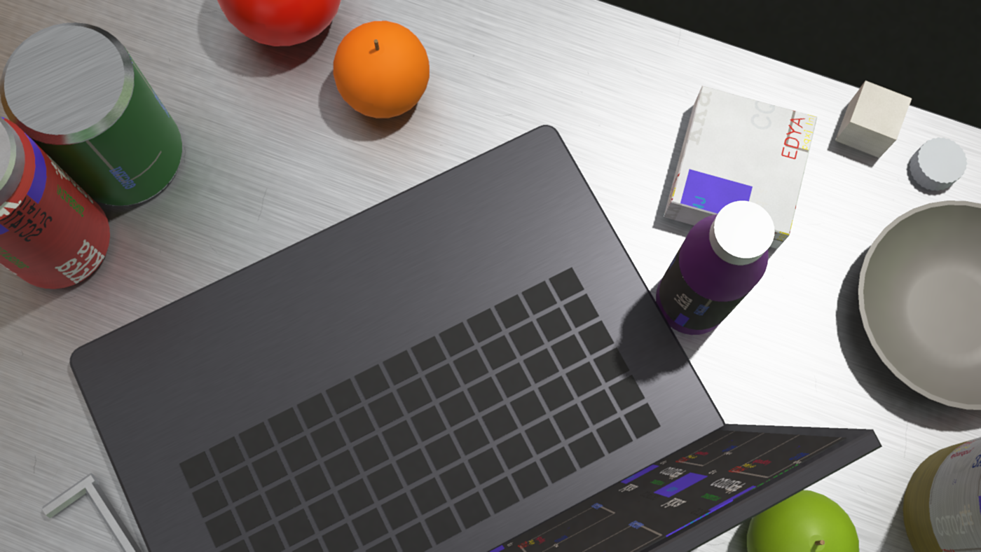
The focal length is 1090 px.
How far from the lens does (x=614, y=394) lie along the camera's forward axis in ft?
2.155

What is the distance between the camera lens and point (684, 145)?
69.3 centimetres

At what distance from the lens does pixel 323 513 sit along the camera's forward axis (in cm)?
63.7

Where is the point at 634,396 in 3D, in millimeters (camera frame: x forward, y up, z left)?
(657, -72, -86)

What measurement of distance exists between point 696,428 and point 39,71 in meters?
0.427

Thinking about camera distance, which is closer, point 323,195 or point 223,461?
point 223,461

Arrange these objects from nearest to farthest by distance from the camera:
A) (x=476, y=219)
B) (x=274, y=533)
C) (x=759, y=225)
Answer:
1. (x=759, y=225)
2. (x=274, y=533)
3. (x=476, y=219)

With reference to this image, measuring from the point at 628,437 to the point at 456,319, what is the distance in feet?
0.413

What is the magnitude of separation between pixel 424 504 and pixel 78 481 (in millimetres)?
209

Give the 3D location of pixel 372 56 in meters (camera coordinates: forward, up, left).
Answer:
(0.668, 0.134, 0.072)

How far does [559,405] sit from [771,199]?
0.599ft

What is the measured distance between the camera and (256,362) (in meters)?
0.662

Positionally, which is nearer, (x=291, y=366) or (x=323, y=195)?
(x=291, y=366)

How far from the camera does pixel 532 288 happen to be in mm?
674

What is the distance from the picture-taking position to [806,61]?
1.244 meters

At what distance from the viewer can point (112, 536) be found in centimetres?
64.5

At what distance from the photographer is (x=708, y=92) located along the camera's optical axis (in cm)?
69.2
